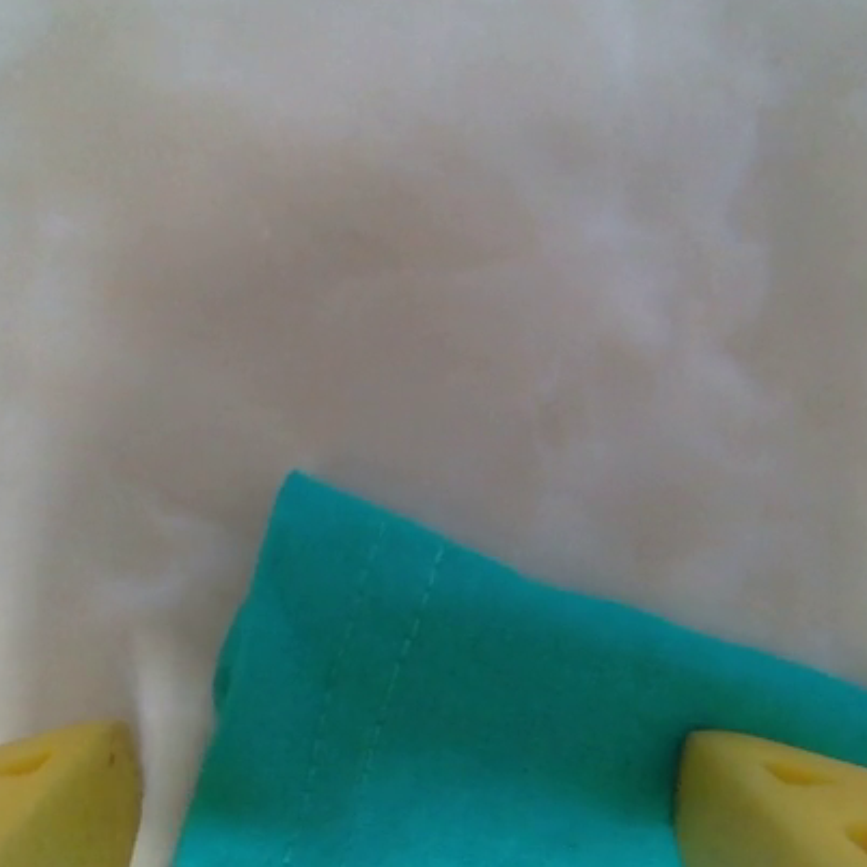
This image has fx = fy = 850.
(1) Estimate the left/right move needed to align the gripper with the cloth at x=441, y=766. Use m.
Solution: 0.004 right
